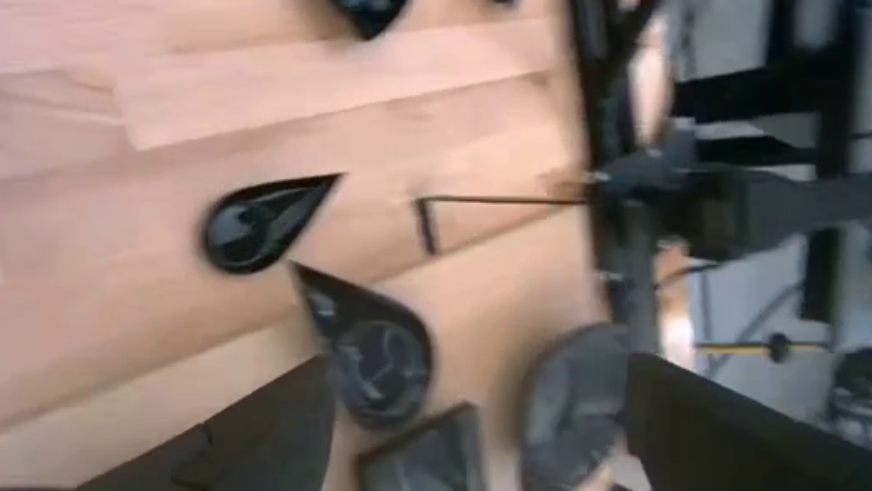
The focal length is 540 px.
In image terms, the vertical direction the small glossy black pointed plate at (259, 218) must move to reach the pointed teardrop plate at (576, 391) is down.
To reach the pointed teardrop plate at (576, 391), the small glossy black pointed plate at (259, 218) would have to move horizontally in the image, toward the right.
